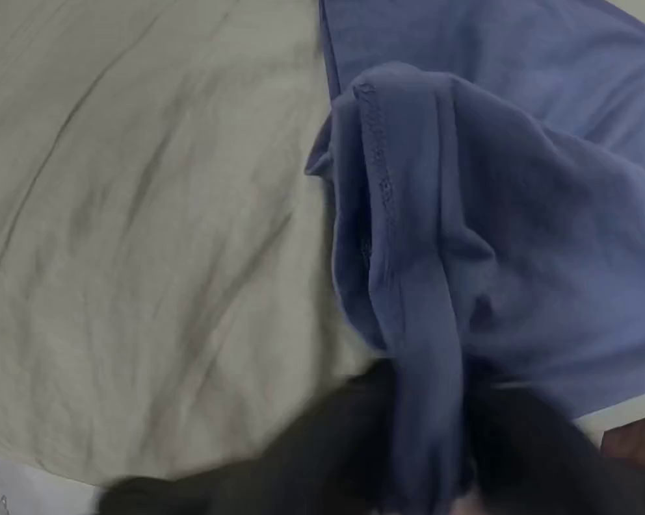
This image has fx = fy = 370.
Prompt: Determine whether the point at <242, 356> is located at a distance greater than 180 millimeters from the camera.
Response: no

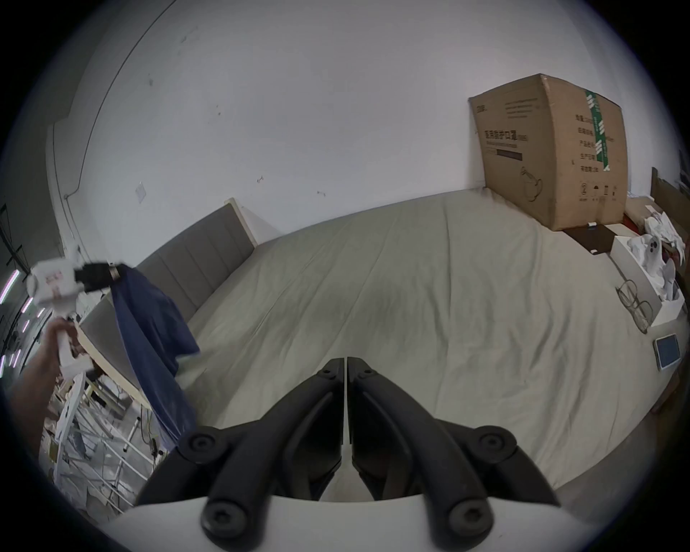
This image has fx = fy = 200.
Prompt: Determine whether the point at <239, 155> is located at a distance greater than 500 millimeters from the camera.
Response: yes

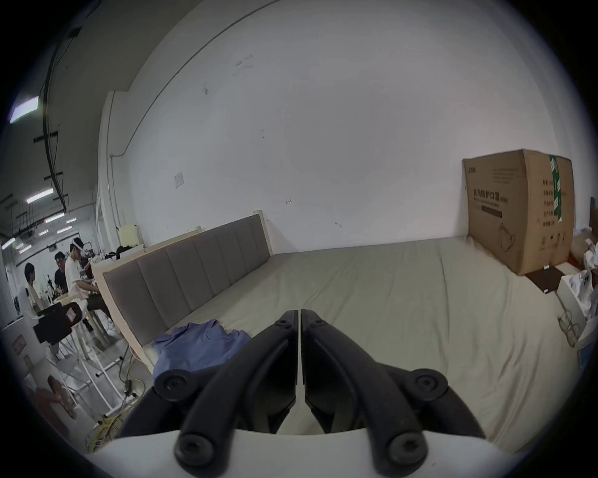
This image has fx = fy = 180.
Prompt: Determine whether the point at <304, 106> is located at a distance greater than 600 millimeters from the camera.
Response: yes

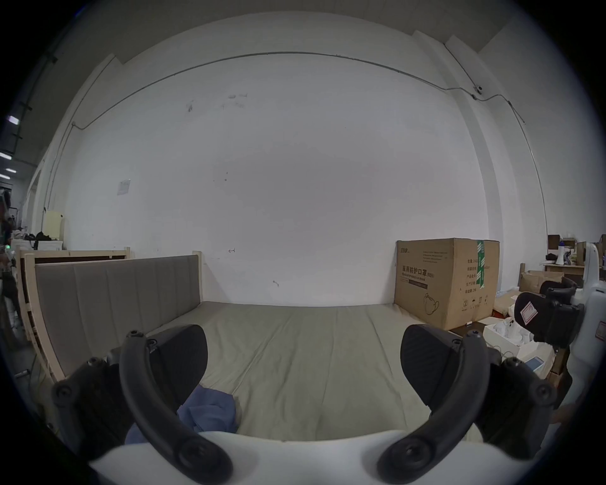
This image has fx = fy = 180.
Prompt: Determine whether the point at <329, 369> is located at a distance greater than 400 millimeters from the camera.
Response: yes

